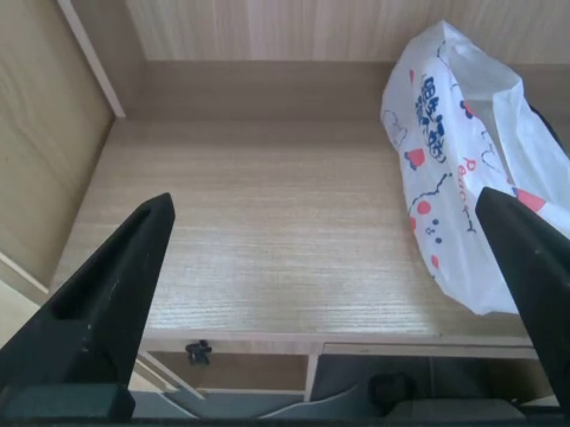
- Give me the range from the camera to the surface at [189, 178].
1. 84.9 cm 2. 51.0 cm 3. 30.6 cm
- 2
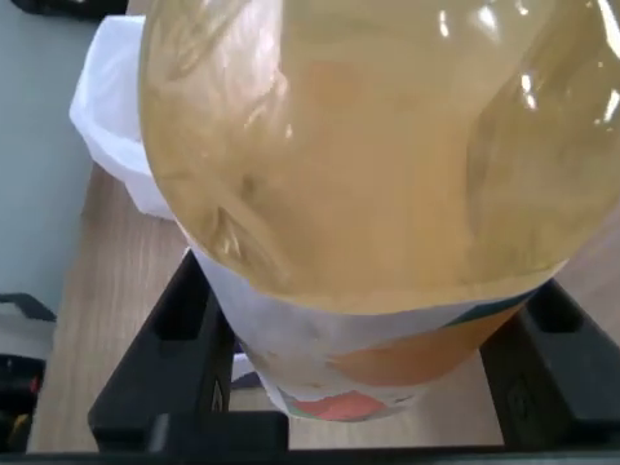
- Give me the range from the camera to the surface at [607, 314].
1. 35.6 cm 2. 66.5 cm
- 1
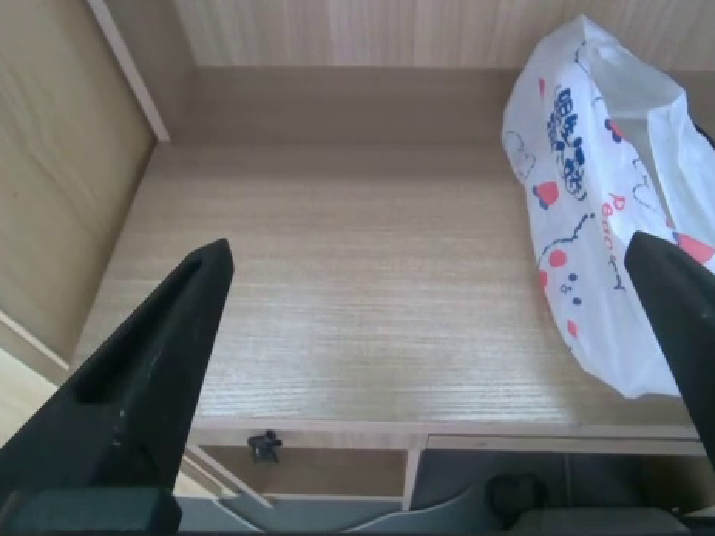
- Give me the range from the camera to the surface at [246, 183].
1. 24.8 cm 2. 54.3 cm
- 2
